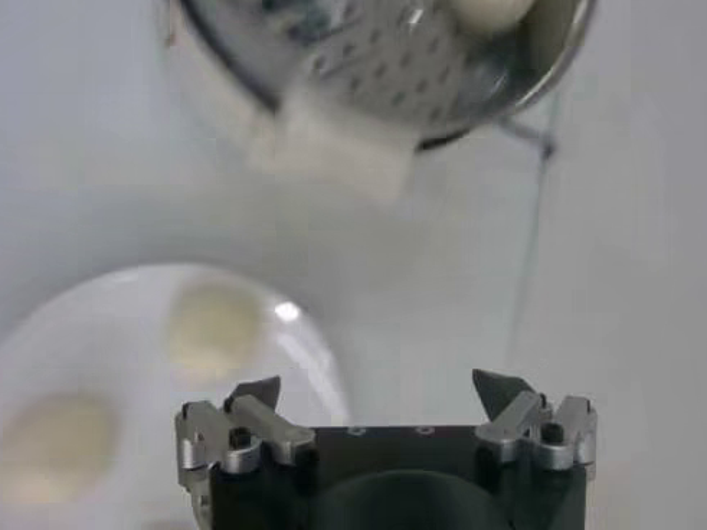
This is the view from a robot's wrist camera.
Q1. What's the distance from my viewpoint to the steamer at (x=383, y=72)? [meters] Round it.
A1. 0.34 meters

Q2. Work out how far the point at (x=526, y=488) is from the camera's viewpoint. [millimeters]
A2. 139 millimeters

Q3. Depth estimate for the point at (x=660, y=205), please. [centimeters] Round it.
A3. 67 centimeters

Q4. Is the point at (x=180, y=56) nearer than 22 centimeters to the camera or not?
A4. no

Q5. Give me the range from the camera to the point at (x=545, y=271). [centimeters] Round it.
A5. 58 centimeters

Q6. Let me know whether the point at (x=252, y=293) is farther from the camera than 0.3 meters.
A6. yes

